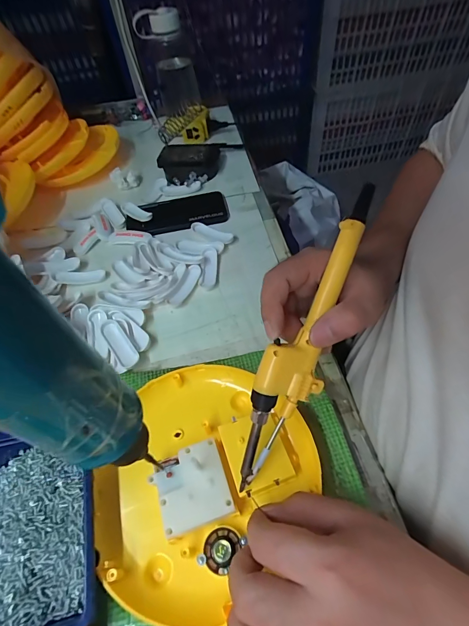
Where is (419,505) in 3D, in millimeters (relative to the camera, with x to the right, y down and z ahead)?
(148, 154, 266)

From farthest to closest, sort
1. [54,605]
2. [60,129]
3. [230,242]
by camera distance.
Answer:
[60,129], [230,242], [54,605]

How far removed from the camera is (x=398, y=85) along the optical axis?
145.9 cm

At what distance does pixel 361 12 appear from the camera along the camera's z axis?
121.8cm

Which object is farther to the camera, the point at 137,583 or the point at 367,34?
the point at 367,34

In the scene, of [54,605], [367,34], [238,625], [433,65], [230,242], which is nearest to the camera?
[238,625]

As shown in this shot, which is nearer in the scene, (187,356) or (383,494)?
(383,494)

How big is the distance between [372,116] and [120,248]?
5.054 ft

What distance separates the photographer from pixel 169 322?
41.2 cm

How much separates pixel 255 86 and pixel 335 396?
1.378m

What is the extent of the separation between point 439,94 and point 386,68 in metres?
0.345

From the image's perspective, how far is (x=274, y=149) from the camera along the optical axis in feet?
5.020

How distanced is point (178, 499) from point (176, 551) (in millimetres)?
40

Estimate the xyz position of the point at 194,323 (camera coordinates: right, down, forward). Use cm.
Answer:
(-5.0, 1.3, 40.8)

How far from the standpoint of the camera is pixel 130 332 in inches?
15.56

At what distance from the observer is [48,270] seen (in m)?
0.462

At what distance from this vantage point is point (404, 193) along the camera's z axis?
1.210ft

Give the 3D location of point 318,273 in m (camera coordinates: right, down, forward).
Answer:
(0.064, -0.030, 0.251)

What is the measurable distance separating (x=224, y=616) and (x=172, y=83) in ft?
2.659

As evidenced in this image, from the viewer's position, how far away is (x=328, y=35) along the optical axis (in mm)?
1252

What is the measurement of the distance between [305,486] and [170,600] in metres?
0.123

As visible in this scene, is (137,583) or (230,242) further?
(230,242)

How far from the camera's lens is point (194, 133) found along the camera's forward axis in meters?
0.659
